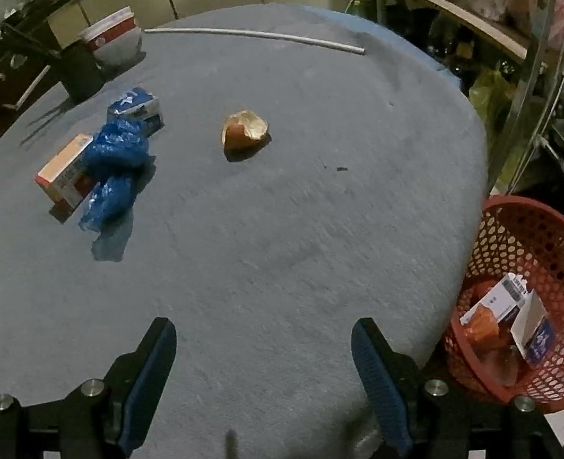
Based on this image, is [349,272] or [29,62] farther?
[29,62]

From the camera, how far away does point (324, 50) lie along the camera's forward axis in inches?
17.14

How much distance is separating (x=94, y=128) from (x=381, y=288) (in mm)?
443

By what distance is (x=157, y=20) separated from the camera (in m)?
1.259

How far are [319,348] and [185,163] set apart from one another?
9.07 inches

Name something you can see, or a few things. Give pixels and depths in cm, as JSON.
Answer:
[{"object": "small blue carton", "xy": [135, 106], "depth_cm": 34.3}, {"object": "red-and-white bowl", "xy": [114, 34], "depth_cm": 45.1}, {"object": "long white stick", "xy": [257, 34], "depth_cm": 49.7}, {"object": "dark holder", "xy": [82, 71], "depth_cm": 45.3}, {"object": "orange-and-white carton", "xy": [63, 178], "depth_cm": 29.6}, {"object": "round table", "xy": [262, 257], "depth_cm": 25.4}]

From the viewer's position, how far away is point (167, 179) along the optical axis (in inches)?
12.60

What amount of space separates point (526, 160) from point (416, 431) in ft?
2.450

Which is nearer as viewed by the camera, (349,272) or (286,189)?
(349,272)

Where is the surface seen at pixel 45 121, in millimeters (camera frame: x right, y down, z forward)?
(-449, -212, 480)

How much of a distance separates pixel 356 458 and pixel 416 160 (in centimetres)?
26.2

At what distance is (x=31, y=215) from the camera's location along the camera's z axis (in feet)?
1.086

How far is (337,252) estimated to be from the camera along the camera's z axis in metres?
0.248

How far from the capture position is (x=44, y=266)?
0.281 meters

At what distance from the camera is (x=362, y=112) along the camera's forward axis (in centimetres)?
33.9

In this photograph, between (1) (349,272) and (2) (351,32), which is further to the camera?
(2) (351,32)

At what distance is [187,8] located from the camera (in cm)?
124.7

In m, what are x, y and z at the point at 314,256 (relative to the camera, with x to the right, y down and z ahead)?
(0.025, 0.021, 0.248)
